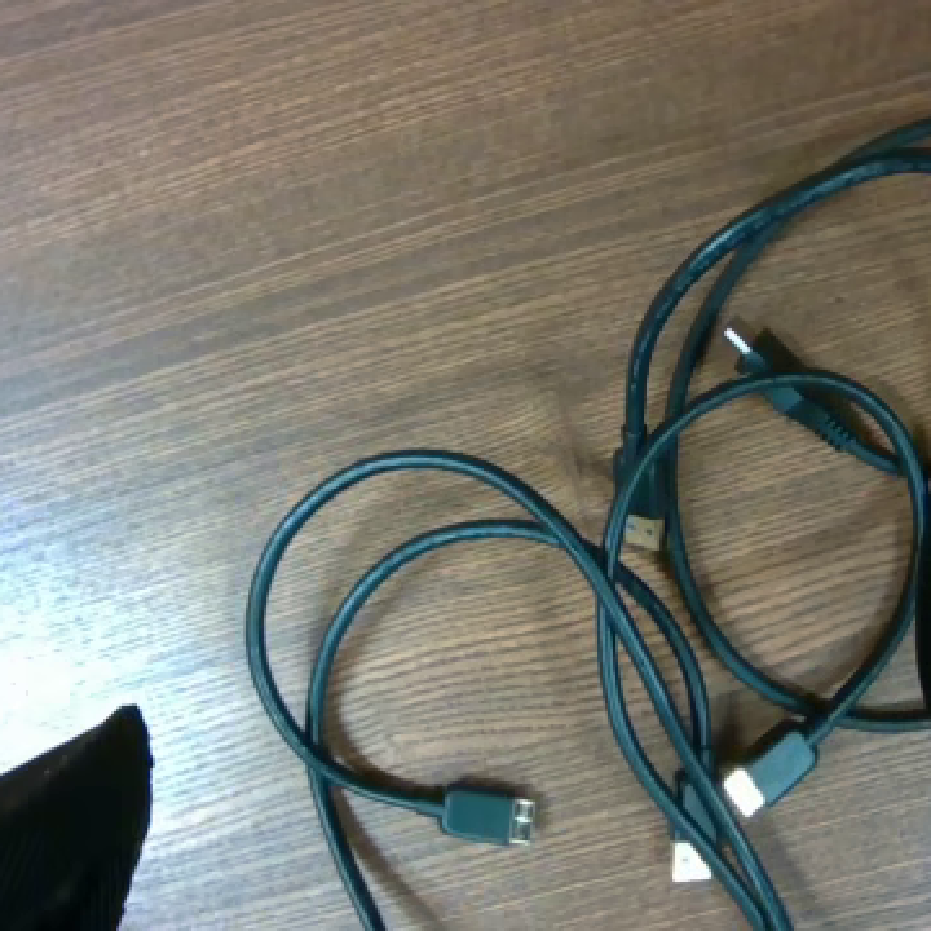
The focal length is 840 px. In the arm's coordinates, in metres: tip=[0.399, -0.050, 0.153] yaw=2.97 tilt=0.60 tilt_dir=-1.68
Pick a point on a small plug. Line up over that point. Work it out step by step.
Small plug: pixel (490, 815)
Where the gripper would land: (582, 667)
Offset right in the picture ≈ -0.026 m
Offset up in the picture ≈ -0.042 m
Picture right, in the arm's axes = (cos(yaw), sin(yaw)) = (cos(2.97), sin(2.97)) = (-0.985, 0.171)
Picture up, in the arm's axes = (-sin(yaw), cos(yaw)) = (-0.171, -0.985)
Move = offset right · picture right + offset up · picture up = -0.026 · (-0.985, 0.171) + (-0.042) · (-0.171, -0.985) = (0.033, 0.037) m
New position = tip + move = (0.399, -0.050) + (0.033, 0.037) = (0.432, -0.013) m
Distance to move = √(0.033² + 0.037²) = 0.050 m
Lined up to begin with (within 0.02 m)? 0.050 ≥ 0.02, so no
